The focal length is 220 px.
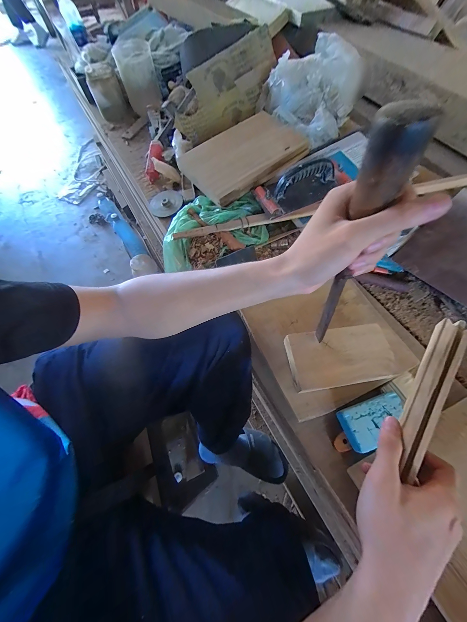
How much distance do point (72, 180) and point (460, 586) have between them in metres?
2.705

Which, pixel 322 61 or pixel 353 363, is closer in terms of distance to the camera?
pixel 353 363

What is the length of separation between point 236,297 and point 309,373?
0.200 metres

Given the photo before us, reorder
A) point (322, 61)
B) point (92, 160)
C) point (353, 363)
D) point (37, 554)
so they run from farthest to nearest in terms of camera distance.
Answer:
point (92, 160) → point (322, 61) → point (353, 363) → point (37, 554)

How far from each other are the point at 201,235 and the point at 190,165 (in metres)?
0.244

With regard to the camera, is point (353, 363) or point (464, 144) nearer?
point (353, 363)

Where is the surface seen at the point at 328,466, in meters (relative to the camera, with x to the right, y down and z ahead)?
(0.151, 0.248, 0.356)

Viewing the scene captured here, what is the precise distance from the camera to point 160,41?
78.6 cm

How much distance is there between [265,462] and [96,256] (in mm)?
1539

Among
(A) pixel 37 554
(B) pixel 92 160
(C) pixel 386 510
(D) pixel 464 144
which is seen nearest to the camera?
(C) pixel 386 510

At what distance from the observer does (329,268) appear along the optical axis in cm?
19.2

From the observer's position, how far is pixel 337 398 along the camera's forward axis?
1.224 feet

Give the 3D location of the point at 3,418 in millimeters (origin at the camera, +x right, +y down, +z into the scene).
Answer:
(-214, 100, 208)

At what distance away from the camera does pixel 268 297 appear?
250mm

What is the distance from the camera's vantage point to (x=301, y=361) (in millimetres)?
373

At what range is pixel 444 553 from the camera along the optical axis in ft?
0.599

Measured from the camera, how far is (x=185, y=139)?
660mm

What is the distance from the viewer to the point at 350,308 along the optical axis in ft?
1.488

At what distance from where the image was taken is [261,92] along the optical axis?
65.9cm

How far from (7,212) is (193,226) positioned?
7.043ft

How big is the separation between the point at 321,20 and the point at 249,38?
0.620 metres

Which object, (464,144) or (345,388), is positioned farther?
(464,144)

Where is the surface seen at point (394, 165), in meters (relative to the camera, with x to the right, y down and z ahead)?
(0.102, -0.093, 0.142)
